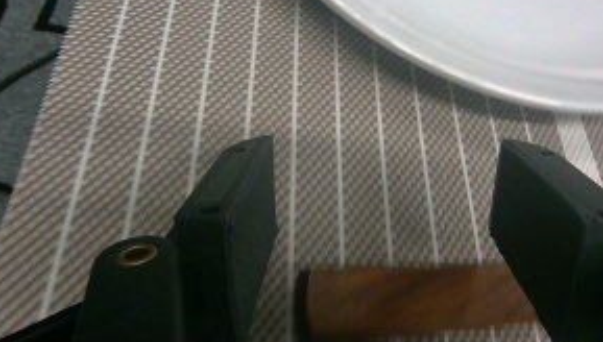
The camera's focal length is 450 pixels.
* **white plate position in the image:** (x=531, y=3)
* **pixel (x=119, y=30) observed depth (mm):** 133
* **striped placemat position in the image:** (x=218, y=96)
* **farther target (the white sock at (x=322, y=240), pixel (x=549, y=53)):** no white sock in this image
